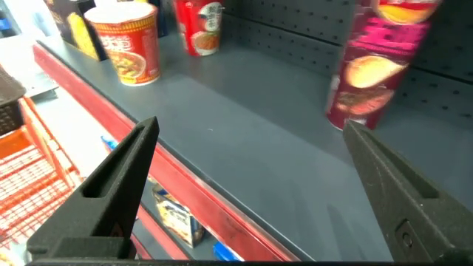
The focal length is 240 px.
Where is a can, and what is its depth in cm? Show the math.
Location: (197, 12)
Edges: (178, 28), (219, 28)
Span in pixels = 219 - 178 = 41 px
True span: about 7.5 cm
Depth = focal length * true span / span in pixels = 240 * 7.5 / 41 = 43.9 cm
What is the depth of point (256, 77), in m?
0.413
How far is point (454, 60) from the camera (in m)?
0.296
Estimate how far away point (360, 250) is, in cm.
20.3
